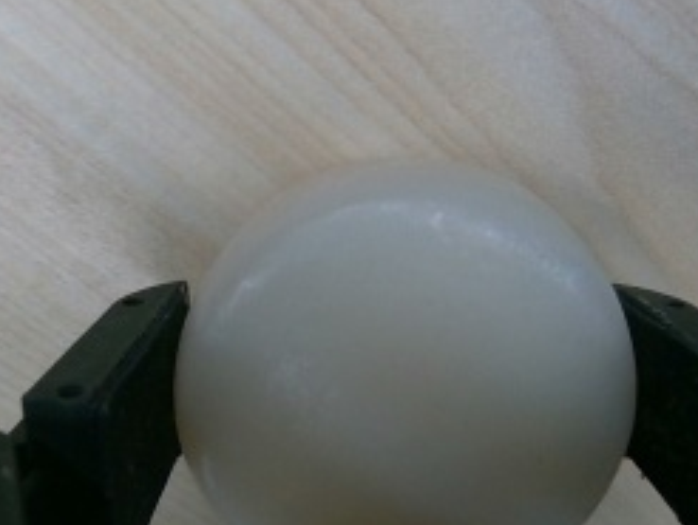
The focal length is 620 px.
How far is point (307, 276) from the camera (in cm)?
7.6
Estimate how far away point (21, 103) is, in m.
0.105
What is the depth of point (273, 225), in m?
0.077
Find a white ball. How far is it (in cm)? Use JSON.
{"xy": [407, 370], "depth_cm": 7.7}
